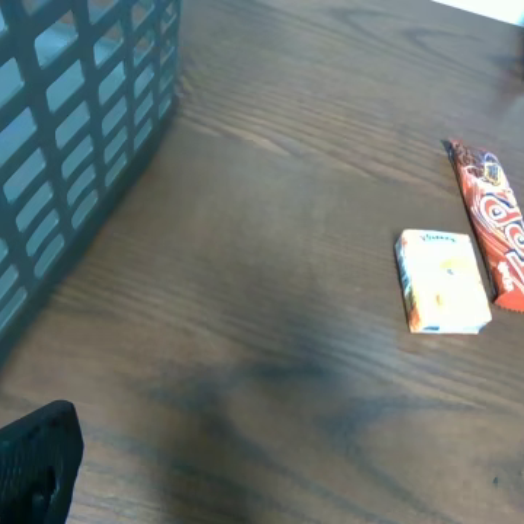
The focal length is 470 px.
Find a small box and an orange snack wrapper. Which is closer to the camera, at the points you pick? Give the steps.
Small box: pixel (440, 277), depth: about 32.6 cm
Orange snack wrapper: pixel (501, 232), depth: about 37.5 cm
Comparison: 32.6 < 37.5
Closer: small box
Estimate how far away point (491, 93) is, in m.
0.499
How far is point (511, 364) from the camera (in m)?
0.332
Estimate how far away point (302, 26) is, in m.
0.499
